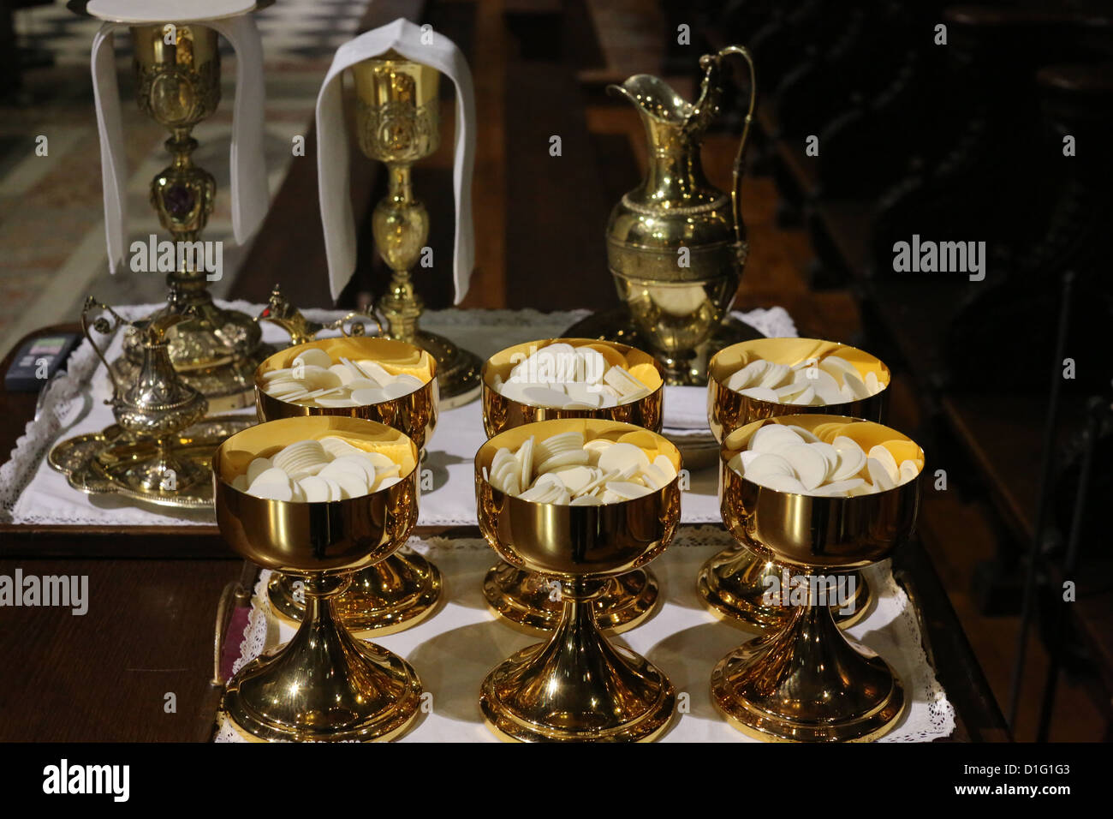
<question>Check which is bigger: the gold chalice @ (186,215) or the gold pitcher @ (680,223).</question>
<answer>gold chalice</answer>
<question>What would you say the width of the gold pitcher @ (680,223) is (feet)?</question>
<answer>0.3</answer>
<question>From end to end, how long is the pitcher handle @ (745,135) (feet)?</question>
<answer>0.5</answer>
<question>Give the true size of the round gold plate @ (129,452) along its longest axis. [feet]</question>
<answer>0.5</answer>
